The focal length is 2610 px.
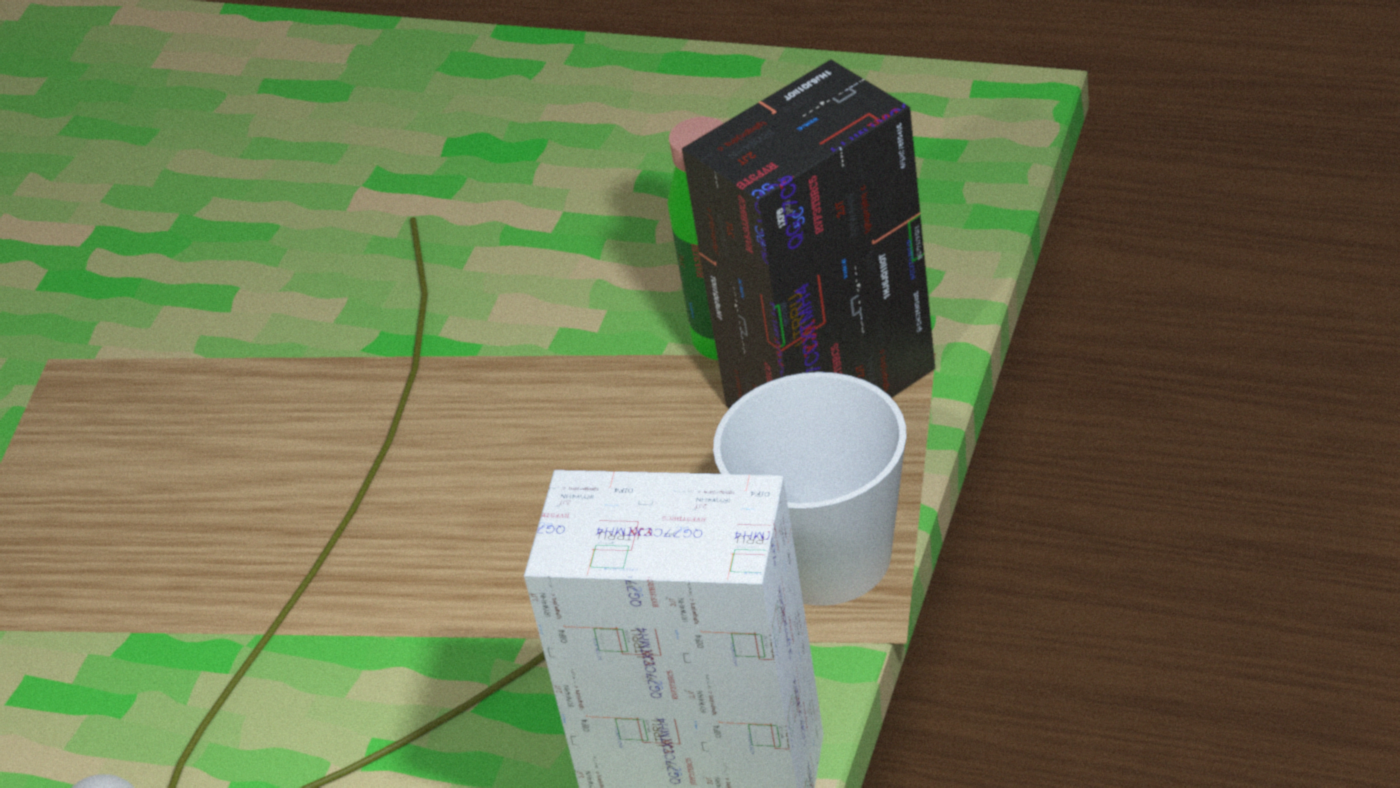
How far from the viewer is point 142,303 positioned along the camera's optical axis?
1498 millimetres

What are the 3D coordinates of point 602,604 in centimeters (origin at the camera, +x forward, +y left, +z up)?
(106.8, 4.0, -8.6)

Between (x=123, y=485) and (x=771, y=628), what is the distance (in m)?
0.468

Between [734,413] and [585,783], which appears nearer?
[585,783]

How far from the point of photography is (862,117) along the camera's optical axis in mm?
1250

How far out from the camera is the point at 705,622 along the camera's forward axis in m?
1.065

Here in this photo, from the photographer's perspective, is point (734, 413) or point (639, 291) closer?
point (734, 413)

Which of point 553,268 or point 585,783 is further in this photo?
point 553,268

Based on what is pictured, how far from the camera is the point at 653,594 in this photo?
105.8 cm

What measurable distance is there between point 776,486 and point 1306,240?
1.377 m

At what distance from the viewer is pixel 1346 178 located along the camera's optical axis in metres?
2.402

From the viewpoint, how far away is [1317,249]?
233.6 centimetres

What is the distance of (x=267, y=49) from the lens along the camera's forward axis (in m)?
1.671

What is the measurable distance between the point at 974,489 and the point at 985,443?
0.180 ft

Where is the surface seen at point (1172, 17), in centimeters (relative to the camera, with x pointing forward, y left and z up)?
(261.8, -47.4, 37.8)

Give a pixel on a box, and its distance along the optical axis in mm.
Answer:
(676, 630), 1072 mm

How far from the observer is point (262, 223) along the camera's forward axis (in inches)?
60.56

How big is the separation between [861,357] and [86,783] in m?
0.433
